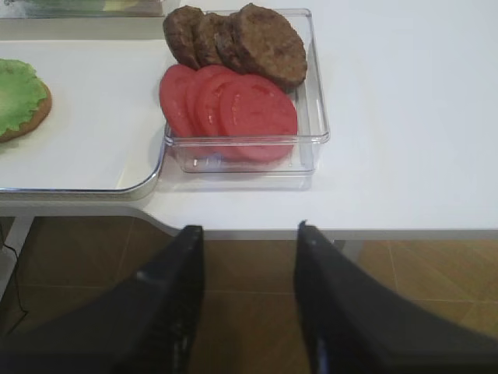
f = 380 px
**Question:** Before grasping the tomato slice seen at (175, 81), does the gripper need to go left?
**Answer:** Yes.

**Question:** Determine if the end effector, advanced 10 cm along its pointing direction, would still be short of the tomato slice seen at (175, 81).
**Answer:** Yes.

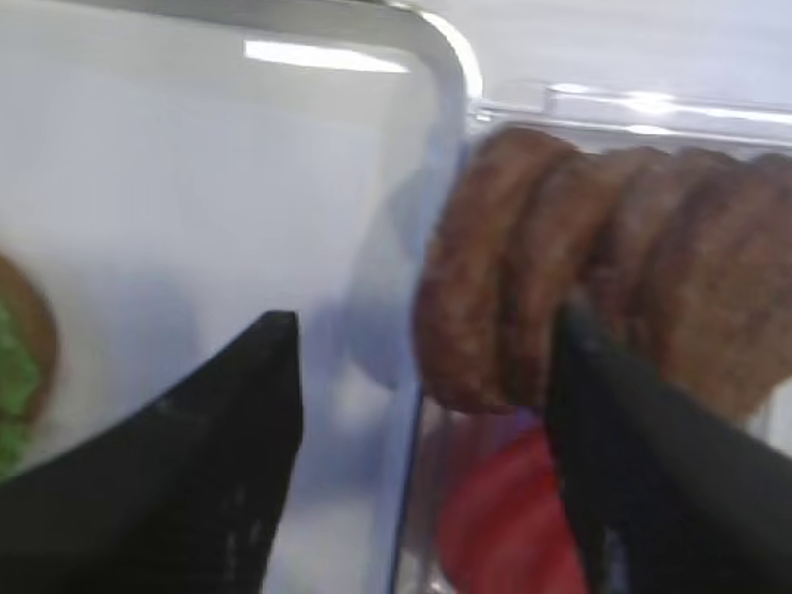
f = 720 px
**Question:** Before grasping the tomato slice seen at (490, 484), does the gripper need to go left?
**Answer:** No.

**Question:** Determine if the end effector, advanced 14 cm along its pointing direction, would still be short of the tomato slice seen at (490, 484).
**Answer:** No.

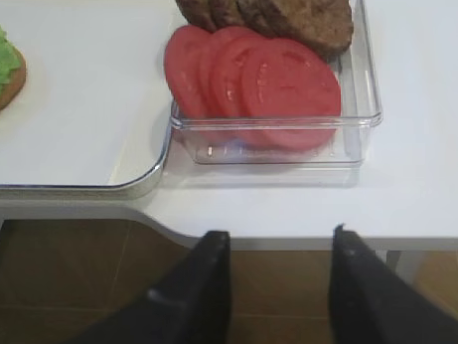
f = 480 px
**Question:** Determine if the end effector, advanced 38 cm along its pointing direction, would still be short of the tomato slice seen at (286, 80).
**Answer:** No.

